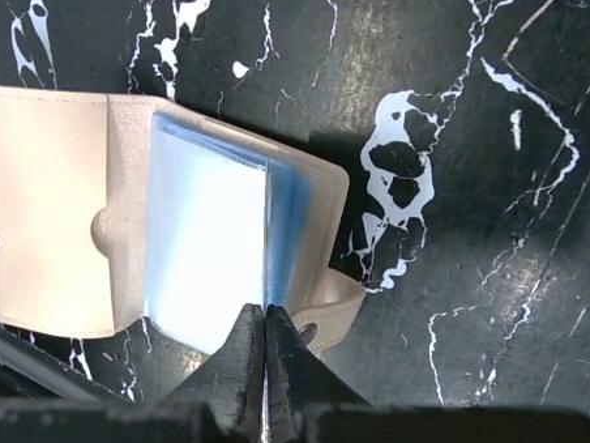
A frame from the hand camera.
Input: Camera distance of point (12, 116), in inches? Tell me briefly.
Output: The distance between the lens and point (12, 116) is 7.2 inches.
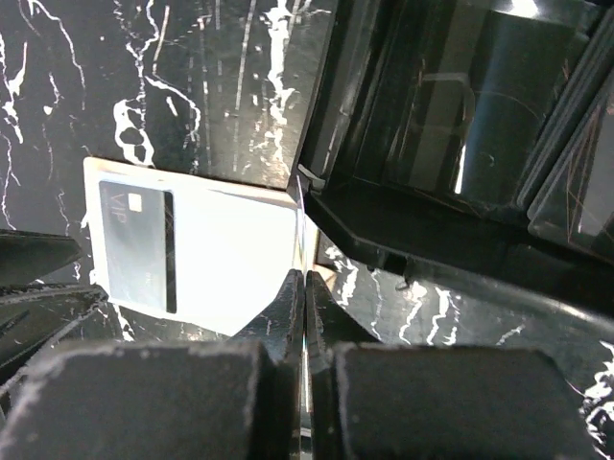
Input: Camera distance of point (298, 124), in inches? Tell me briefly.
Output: The distance between the lens and point (298, 124) is 7.9 inches.
